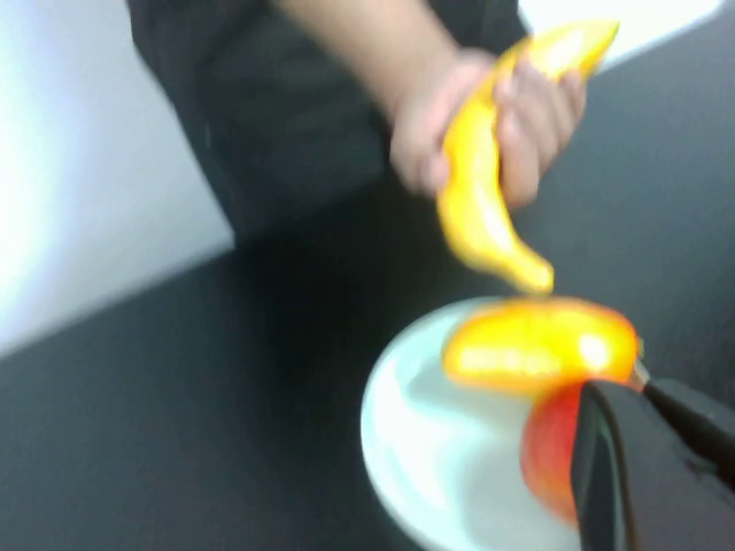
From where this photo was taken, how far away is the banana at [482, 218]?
I'd say 36.5 cm.
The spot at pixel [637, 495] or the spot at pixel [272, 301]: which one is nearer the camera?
That's the spot at pixel [637, 495].
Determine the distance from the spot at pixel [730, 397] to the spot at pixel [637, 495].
It comes to 40.5 cm.
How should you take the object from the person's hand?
Grip an exposed end of the banana gently, keep clear of the person's fingers, and wait for them to let go.
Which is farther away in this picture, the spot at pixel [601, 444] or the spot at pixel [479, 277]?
The spot at pixel [479, 277] is deeper.
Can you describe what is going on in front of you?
A person in dark clothing is holding a yellow banana above a dark table. Below it is a pale round plate with a rounded yellow-orange item and a round red item on it. Part of your dark gripper shows at the lower right.
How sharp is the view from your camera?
Blurry and out of focus.
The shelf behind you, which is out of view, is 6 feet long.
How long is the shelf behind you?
The shelf behind me is 6 feet long.
